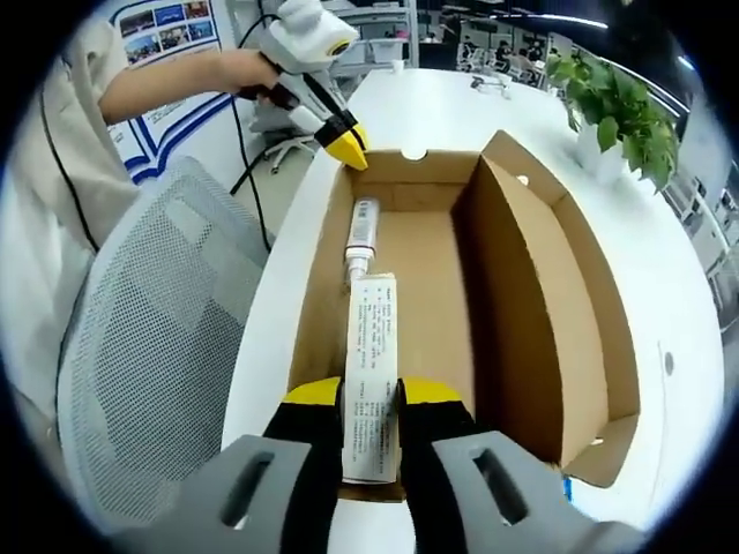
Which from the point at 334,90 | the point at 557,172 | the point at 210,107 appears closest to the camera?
the point at 334,90

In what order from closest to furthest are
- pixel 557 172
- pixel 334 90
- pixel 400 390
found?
pixel 400 390
pixel 334 90
pixel 557 172

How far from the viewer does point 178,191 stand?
192 mm

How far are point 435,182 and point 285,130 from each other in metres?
2.224

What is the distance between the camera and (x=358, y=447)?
3.73 inches

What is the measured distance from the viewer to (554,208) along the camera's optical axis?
261 millimetres

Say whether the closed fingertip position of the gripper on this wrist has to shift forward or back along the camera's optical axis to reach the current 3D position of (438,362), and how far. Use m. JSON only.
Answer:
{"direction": "forward", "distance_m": 0.068}

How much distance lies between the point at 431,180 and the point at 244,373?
290 millimetres

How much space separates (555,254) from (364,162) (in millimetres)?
216

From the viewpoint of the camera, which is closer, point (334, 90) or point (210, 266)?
point (334, 90)

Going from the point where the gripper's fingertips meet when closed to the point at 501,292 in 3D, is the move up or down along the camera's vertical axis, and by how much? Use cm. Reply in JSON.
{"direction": "up", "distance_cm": 3.8}

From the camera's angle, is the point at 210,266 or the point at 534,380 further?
the point at 210,266

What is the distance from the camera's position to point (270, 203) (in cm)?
162.2

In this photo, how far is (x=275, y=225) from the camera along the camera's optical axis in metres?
1.481

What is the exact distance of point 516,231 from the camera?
0.166m

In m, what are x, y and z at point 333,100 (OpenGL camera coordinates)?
(-0.040, 0.186, -0.213)

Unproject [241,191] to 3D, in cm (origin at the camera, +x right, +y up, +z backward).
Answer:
(-107.3, 68.5, -175.1)

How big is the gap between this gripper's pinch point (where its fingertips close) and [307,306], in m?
0.065

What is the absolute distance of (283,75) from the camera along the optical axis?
155 millimetres

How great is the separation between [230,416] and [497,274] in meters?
0.286

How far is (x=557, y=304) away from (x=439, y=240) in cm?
16.0

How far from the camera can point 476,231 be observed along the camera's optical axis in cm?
24.3

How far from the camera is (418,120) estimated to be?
1.614ft

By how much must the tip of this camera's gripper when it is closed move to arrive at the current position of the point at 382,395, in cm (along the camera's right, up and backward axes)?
(-0.5, -0.5, 1.9)

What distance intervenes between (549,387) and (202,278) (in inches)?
12.98

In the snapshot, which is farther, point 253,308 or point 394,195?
point 394,195

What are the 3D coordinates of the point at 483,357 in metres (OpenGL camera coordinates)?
(0.101, -0.076, -0.192)
